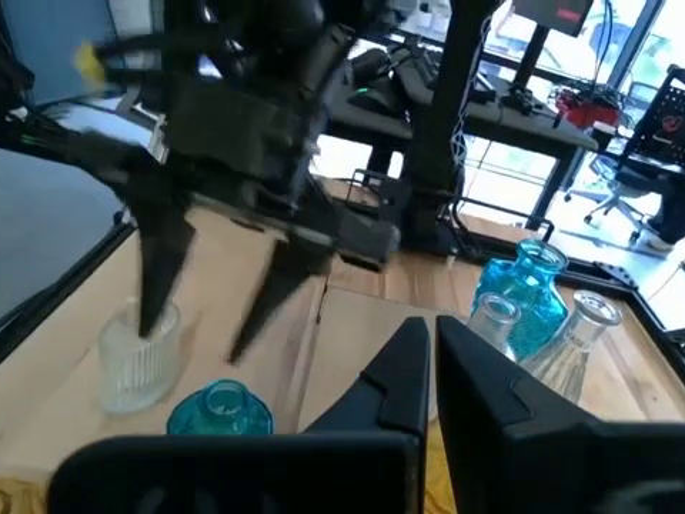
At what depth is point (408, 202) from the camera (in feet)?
2.253

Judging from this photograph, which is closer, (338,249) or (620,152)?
(338,249)

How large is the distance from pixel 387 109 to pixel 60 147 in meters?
0.655

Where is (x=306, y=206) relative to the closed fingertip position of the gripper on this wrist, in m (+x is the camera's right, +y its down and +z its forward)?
(-0.041, -0.047, 0.155)

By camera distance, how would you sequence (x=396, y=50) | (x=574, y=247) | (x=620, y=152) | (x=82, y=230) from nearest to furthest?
(x=396, y=50) → (x=82, y=230) → (x=620, y=152) → (x=574, y=247)

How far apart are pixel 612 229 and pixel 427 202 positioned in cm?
335.5

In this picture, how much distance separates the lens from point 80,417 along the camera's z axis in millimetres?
369

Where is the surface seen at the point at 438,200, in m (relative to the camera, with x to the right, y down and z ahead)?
(0.142, -0.083, 0.668)

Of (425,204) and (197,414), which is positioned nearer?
(197,414)

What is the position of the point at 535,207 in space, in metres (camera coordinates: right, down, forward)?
(1.184, -0.302, 2.728)

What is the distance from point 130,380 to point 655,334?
26.65 inches

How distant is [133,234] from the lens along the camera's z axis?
1.905ft

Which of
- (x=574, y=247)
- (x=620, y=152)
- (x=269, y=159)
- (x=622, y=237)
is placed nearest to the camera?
(x=269, y=159)

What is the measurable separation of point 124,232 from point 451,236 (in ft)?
1.478

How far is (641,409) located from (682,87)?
209.8cm

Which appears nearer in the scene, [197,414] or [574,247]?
[197,414]

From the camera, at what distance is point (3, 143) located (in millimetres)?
686

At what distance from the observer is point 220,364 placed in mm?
440

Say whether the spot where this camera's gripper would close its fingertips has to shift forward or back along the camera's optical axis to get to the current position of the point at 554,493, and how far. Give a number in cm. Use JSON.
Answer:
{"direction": "back", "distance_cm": 6.5}

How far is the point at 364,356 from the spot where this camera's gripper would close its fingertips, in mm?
326

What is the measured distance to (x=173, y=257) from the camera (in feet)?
0.883

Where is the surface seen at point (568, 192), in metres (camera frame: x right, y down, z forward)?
(1.754, -0.505, 3.429)

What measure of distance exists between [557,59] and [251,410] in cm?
358.5

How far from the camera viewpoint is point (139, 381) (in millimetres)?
369

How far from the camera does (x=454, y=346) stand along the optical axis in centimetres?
8.5

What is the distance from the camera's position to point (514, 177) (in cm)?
326.6

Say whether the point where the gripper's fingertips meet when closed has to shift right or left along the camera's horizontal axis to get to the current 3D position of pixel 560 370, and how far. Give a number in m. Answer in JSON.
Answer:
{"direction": "right", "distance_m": 0.136}
